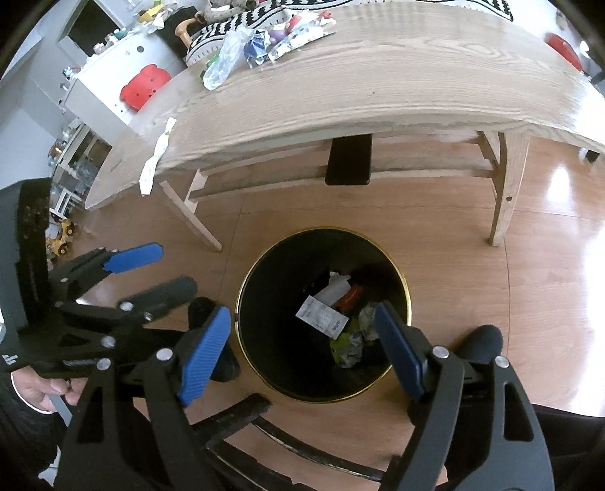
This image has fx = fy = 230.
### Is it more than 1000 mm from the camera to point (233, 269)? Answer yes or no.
no

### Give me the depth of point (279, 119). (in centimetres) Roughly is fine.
17 cm

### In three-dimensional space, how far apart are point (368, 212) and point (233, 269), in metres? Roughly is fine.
0.43 m

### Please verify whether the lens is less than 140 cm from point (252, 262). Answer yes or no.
yes

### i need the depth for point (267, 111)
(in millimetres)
183 mm

